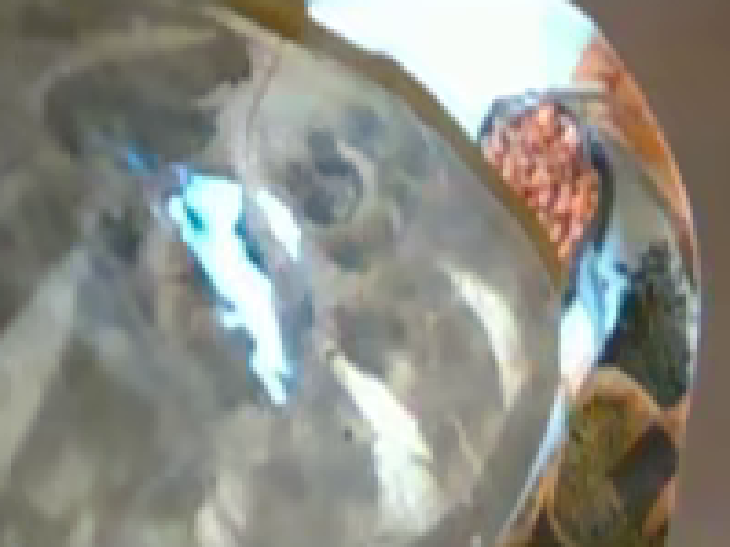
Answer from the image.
How far does point (687, 31) lie from the point of view of this shot (inches)?
~21.6 inches.

What's the camera depth reading for point (695, 424) (inches)?
~19.3 inches.

What's the depth of point (636, 12) in this frame (inches)?
~21.7 inches.

Camera distance of point (728, 247) (inches)?
~20.3 inches.

